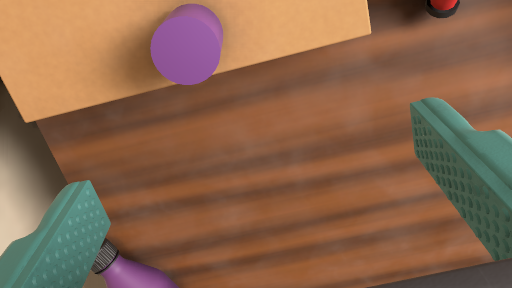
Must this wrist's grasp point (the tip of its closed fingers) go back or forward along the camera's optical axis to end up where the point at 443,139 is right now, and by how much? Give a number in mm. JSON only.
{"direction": "back", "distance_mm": 34}

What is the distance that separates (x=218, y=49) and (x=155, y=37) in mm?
40

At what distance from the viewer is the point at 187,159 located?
1.450 feet

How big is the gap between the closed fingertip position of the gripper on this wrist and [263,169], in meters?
0.298

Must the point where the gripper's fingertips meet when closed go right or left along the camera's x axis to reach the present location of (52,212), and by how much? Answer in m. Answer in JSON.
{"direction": "left", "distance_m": 0.062}

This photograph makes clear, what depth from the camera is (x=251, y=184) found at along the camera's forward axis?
0.457m

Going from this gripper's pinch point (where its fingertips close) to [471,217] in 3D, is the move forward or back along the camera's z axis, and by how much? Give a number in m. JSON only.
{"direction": "back", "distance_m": 0.042}

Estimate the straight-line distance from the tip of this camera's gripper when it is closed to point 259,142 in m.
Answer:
0.283

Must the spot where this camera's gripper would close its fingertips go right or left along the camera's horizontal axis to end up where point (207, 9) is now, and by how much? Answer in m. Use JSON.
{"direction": "left", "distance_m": 0.033}

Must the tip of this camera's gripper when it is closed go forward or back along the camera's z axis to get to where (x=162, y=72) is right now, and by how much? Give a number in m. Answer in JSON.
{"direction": "forward", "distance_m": 0.131}

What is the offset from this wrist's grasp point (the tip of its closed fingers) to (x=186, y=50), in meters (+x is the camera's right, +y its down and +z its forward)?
(-0.042, -0.067, 0.123)

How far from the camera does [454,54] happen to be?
15.80 inches

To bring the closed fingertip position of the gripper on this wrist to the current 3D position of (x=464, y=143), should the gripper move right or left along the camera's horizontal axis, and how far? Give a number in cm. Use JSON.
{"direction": "right", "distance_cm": 5.5}

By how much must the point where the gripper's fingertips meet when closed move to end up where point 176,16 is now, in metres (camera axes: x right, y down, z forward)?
(-0.047, -0.086, 0.118)

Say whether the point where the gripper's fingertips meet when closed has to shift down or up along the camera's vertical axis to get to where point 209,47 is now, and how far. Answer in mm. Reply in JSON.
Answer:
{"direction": "up", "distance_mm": 69}

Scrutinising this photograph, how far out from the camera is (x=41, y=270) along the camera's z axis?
115 millimetres

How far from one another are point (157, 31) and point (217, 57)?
4.0cm

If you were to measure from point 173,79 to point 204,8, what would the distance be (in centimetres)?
6.0

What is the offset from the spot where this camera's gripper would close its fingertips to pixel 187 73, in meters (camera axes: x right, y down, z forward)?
(-0.043, -0.053, 0.131)

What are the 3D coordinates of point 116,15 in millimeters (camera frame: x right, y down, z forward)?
(-100, -92, 315)
